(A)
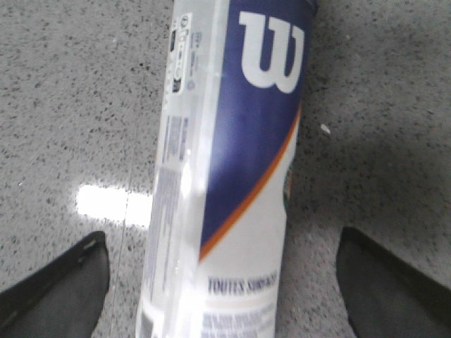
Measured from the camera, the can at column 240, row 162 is 6.2 inches away.
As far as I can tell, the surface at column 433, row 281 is 3.3 inches from the camera.
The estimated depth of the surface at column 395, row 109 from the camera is 8.4 inches.
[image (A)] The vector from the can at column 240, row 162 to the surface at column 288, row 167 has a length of 1.1 inches.
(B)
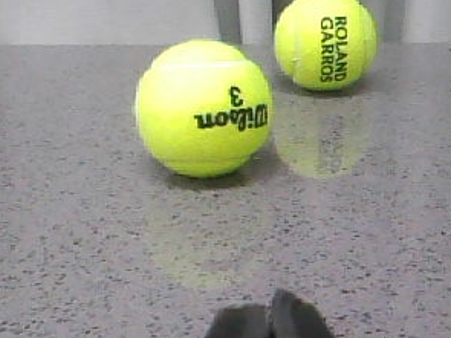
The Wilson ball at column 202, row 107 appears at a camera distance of 13.7 inches.
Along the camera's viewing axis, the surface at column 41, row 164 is 16.2 inches out.
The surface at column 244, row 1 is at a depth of 24.9 inches.
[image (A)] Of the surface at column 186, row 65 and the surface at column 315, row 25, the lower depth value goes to the surface at column 186, row 65.
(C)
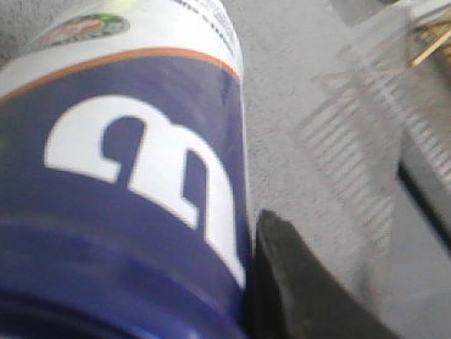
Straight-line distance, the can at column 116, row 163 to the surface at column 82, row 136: 0.3 inches.
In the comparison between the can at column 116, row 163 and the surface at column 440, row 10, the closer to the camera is the can at column 116, row 163.
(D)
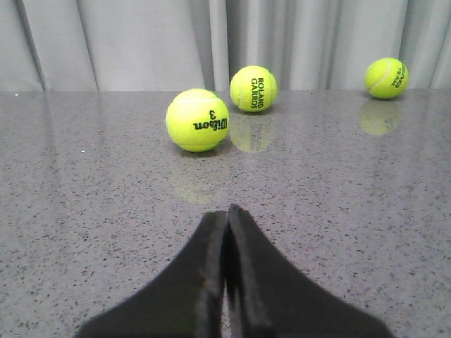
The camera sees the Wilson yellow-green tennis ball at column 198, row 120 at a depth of 13.6 inches.
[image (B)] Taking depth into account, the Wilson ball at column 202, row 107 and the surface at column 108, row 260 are 3.3 inches apart.
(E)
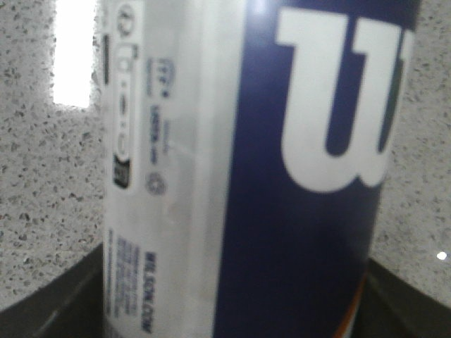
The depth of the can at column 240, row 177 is 2.7 inches.
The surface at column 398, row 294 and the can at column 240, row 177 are 1.8 inches apart.
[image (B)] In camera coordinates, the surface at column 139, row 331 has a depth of 10.4 inches.
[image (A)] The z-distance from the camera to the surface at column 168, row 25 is 9.1 inches.
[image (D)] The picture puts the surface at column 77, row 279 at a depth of 8.3 inches.
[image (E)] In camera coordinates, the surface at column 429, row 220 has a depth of 7.8 inches.
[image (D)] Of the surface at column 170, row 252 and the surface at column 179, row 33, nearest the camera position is the surface at column 170, row 252.
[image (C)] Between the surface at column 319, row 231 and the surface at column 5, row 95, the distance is 16.3 inches.
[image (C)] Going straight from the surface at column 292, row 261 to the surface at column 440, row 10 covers 46.2 inches.
